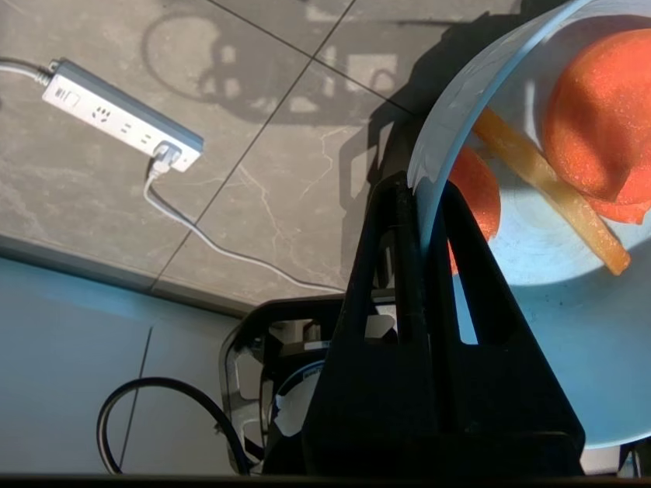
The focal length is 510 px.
From this vantage point, how far off is the power strip located at [79, 93]? Use a full sentence.
The estimated depth of the power strip located at [79, 93] from the camera is 0.668 meters.
Do you know how wide the power strip located at [79, 93] is? Use a full sentence.
The real width of the power strip located at [79, 93] is roughly 0.063 meters.
